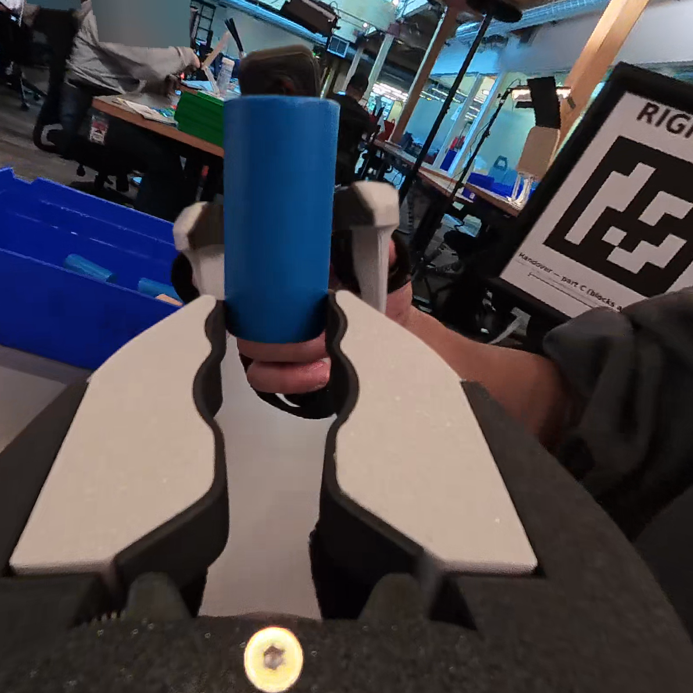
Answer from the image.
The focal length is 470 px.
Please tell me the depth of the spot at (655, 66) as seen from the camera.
492.3 cm
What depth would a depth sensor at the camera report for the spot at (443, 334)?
39.9 cm
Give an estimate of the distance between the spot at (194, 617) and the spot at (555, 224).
63.3 cm
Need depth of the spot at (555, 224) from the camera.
67.7 cm
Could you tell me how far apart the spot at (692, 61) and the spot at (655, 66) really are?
41.6 cm
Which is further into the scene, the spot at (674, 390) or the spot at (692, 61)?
the spot at (692, 61)
